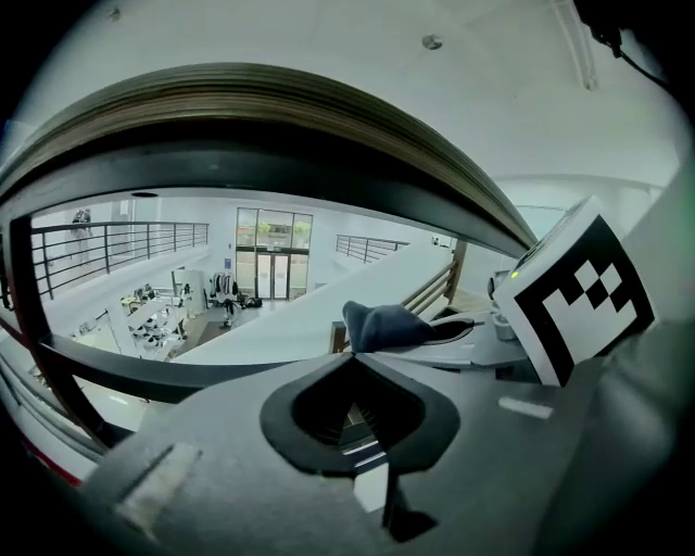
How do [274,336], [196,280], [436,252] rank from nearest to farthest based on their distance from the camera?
[274,336], [436,252], [196,280]

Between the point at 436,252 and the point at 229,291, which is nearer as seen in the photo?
the point at 436,252

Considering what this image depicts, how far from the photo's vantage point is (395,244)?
3987 mm

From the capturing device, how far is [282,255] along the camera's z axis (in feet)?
23.981

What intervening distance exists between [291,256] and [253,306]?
287.1 centimetres

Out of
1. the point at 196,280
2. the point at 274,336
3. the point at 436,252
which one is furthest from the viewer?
the point at 196,280

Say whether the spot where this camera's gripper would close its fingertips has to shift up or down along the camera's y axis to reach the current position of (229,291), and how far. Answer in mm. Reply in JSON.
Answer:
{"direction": "down", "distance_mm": 707}

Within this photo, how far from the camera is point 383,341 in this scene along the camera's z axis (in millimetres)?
143

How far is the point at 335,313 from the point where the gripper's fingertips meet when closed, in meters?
1.779

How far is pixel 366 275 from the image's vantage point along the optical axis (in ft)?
6.187

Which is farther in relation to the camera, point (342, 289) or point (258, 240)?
point (258, 240)

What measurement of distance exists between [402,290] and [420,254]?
556 mm

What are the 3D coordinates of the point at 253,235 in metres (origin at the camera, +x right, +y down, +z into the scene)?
(-4.225, -1.704, 6.536)

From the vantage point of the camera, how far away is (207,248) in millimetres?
5193

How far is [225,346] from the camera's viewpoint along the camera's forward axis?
142.9 centimetres

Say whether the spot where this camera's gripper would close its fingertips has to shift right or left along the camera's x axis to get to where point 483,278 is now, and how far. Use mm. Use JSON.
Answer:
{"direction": "right", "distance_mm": 3420}

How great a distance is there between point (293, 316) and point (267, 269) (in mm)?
6393

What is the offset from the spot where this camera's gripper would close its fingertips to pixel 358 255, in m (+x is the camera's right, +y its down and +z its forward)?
(0.318, -0.708, 5.782)

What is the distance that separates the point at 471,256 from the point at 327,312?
418.4 centimetres

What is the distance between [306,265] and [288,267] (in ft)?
2.942

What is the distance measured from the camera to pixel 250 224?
6.362m

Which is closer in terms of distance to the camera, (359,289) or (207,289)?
(359,289)

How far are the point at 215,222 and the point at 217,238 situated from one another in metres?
0.679

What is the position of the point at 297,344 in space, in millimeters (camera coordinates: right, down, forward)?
(-601, 810, 1742)

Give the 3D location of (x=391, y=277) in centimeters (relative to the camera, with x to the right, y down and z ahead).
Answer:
(52.1, 4.5, 202.5)

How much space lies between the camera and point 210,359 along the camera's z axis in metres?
1.375

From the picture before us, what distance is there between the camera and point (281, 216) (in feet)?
22.511
